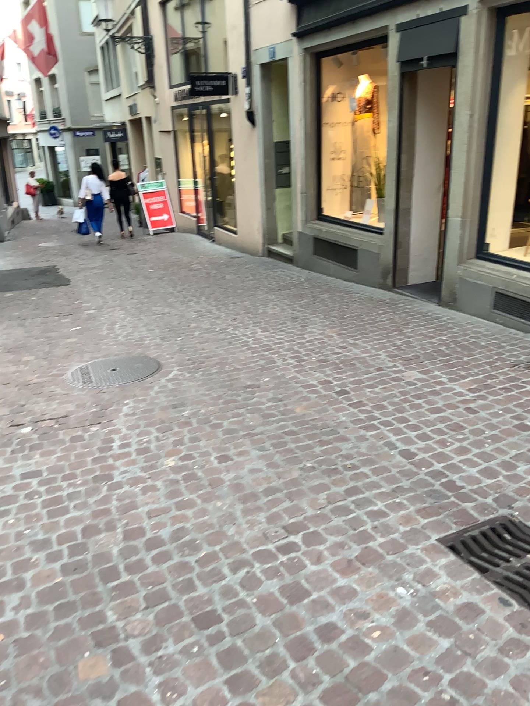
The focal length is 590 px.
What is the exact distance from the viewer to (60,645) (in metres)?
1.93

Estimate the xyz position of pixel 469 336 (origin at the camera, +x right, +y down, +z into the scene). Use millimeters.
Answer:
(1632, -70, 4668)

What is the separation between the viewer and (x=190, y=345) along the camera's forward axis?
4969 millimetres

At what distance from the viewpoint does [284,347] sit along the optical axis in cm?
477

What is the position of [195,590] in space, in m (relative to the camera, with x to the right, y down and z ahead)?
(-0.25, 0.89, 2.14)

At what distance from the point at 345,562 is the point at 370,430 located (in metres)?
1.15

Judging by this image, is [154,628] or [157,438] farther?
[157,438]

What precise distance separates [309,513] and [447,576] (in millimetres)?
640

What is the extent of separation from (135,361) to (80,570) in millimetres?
2510

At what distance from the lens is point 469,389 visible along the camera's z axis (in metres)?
3.72

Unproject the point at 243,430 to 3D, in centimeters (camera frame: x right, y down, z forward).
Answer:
(-12, 49, 339)

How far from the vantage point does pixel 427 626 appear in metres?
1.92

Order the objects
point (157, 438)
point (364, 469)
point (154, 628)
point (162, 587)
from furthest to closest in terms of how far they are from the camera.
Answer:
point (157, 438) > point (364, 469) > point (162, 587) > point (154, 628)

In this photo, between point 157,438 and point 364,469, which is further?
point 157,438

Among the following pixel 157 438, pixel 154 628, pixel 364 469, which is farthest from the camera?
pixel 157 438

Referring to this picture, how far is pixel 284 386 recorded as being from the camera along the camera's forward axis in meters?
4.01

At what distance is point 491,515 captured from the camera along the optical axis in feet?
8.20

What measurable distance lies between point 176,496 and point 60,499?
0.54 m

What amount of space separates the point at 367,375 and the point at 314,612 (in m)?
2.26

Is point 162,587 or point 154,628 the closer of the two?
point 154,628

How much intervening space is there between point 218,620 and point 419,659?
66 cm

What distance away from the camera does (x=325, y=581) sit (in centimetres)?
215

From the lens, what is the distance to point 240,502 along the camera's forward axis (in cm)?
267
